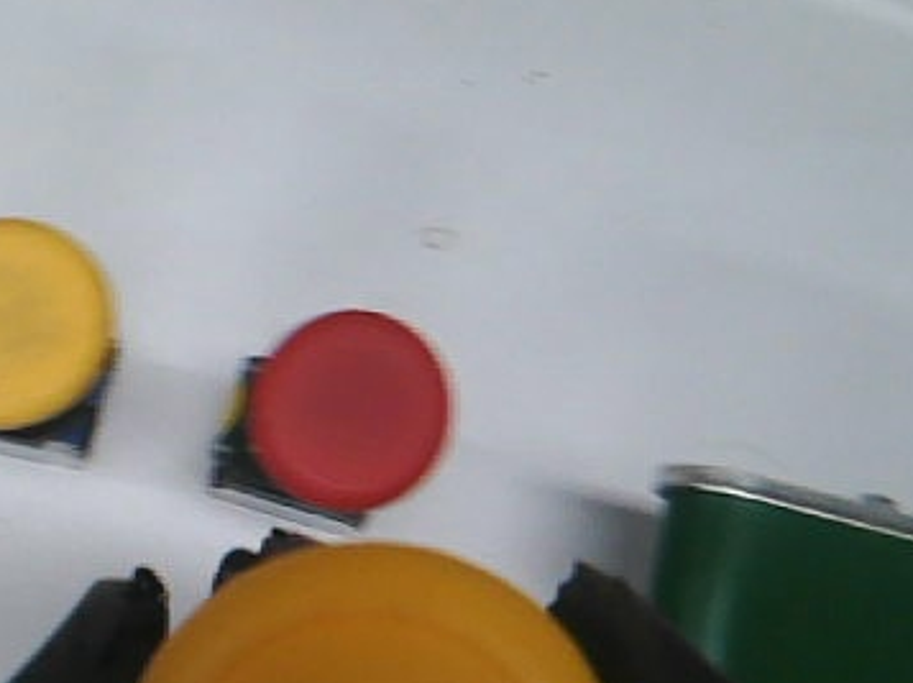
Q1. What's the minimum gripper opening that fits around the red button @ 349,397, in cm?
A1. 3.8

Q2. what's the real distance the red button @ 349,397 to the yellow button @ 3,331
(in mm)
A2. 62

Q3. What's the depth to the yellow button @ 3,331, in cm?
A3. 21.7

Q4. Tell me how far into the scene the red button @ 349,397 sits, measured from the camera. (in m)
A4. 0.227

